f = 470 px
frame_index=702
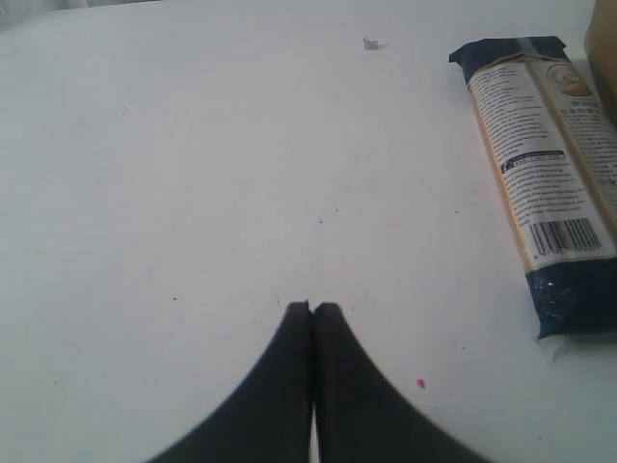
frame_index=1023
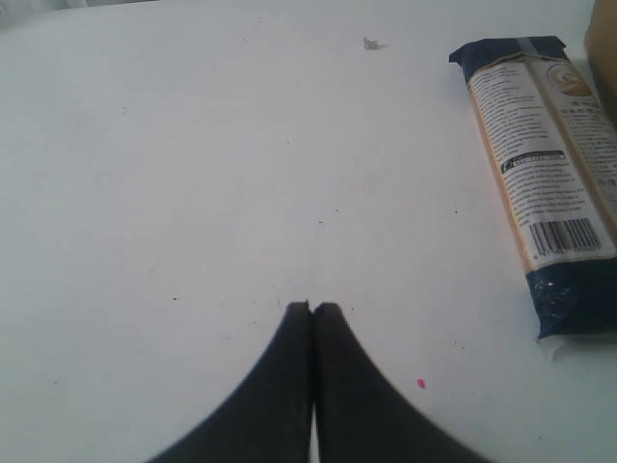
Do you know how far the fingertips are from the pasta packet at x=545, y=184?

247 mm from the fingertips.

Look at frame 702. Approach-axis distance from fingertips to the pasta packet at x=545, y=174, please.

Around 202 mm to go.

